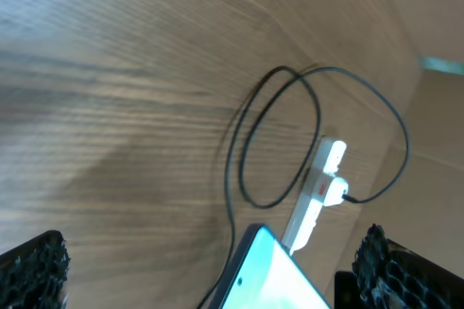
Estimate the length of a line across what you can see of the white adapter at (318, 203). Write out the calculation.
True size ≈ 20.1 cm
Edges: (302, 247), (342, 141)
Size in pixels = √((342 - 302)² + (247 - 141)²) = 113 px
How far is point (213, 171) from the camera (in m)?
0.35
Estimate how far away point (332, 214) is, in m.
0.69
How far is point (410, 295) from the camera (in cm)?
7.4
